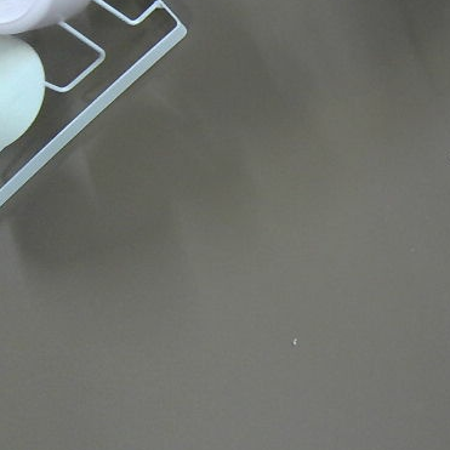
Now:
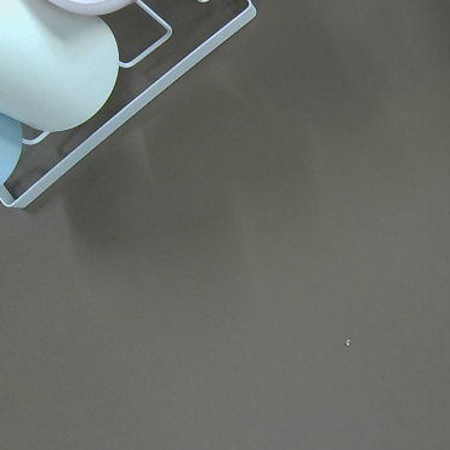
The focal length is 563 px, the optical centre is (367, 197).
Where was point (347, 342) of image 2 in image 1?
[294, 341]
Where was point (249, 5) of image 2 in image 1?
[178, 25]
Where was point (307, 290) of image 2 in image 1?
[249, 294]
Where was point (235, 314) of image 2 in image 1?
[181, 324]
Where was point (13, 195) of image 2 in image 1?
out of view
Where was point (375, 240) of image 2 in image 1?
[313, 240]
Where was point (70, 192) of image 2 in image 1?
[15, 216]
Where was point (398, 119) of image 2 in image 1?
[328, 122]
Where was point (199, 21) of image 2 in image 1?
[131, 43]
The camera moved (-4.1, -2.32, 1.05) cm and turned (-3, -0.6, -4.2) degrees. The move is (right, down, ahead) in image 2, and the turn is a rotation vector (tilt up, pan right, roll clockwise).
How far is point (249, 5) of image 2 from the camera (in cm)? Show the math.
Match in image 1: (178, 25)
Lens distortion: small
With the camera's turn undone = (178, 25) rotated by (3, 0.6, 4.2) degrees = (196, -21)
Parallax in x = 196 − 249 = -53 px
Pixels from centre = 196 − 367 = -171 px
Depth = (focal length × move right − pixels from centre × move ahead) / parallax = (563 × (-4.1) − (-171) × 1.05) / (-53) = (-2308.3 − (-179.55)) / (-53) = -2128.75 / (-53) = 40.2 cm
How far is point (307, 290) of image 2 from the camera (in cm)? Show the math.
Match in image 1: (249, 294)
Lens distortion: small
With the camera's turn undone = (249, 294) rotated by (3, 0.6, 4.2) degrees = (250, 255)
Parallax in x = 250 − 307 = -57 px
Pixels from centre = 250 − 367 = -117 px
Depth = (focal length × move right − pixels from centre × move ahead) / parallax = (563 × (-4.1) − (-117) × 1.05) / (-57) = (-2308.3 − (-122.85)) / (-57) = -2185.45 / (-57) = 38.3 cm
